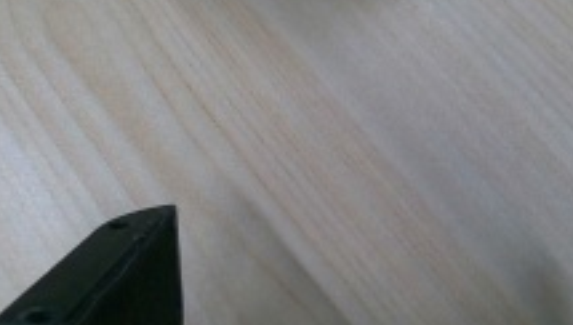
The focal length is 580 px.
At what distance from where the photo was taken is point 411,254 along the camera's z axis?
116mm

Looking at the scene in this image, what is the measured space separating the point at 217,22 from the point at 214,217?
1.73 inches

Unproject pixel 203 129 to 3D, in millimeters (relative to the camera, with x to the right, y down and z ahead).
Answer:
(-17, -7, 128)

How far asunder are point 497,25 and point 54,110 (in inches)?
3.91

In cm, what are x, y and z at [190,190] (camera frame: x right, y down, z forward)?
(-2.0, 0.6, 12.6)

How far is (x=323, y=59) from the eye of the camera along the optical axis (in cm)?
12.8

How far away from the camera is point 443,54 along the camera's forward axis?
12.5 cm

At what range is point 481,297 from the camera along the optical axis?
0.113m

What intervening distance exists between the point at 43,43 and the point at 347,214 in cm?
7.9

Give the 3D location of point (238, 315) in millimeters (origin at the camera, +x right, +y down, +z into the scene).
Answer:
(-10, 31, 119)

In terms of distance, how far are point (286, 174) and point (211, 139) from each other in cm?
1.8

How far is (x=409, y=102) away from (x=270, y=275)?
4.7 centimetres

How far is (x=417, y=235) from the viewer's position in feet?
0.384

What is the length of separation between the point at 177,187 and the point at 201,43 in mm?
33

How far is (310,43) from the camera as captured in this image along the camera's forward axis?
130 mm

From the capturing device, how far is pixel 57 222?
128mm

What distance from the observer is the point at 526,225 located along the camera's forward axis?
11.5cm

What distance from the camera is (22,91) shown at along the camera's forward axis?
0.136 m
